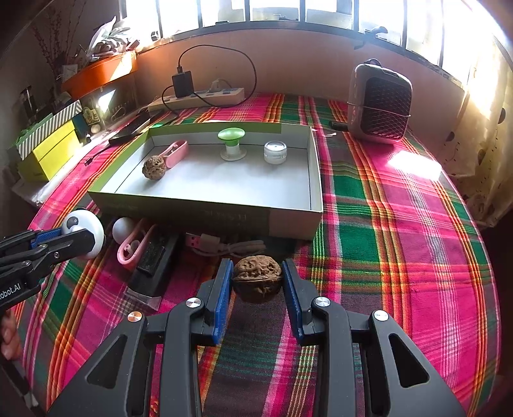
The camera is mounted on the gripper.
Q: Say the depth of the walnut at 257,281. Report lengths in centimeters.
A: roughly 10.2 centimeters
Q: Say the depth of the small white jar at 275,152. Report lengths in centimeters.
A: roughly 21.7 centimeters
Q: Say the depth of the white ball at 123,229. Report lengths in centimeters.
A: roughly 14.7 centimeters
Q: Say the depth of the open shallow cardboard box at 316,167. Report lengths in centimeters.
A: roughly 17.5 centimeters
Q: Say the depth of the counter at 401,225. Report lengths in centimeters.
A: roughly 16.4 centimeters
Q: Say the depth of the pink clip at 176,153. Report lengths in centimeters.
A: roughly 23.3 centimeters
